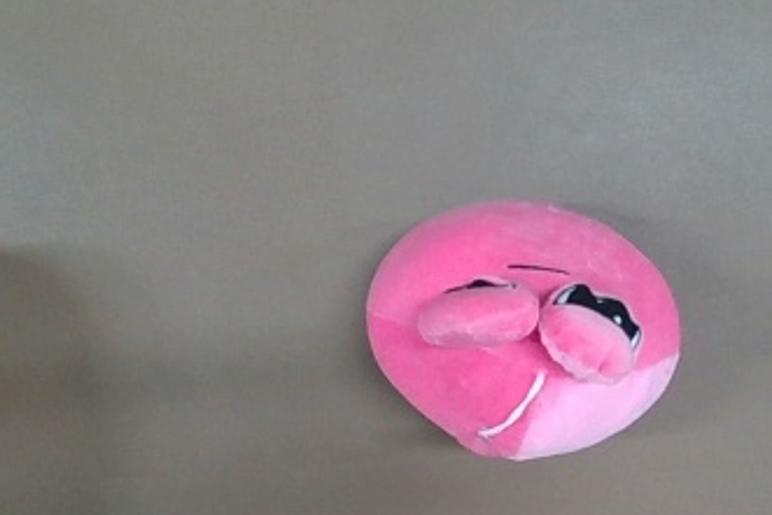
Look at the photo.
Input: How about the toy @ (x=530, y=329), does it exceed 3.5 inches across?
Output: yep
